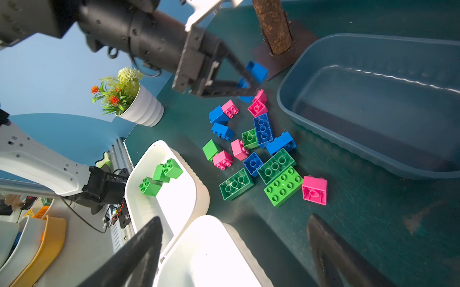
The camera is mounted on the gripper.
Does a band rising from the image's bottom edge touch the blue brick seen at (285, 141) before it touches the small pink brick seen at (315, 185)?
[A] yes
[B] no
B
Which gripper side, right or left, should face away from the small pink brick seen at (315, 185) for a sideways push, as the camera sees it?
[A] left
[B] right
A
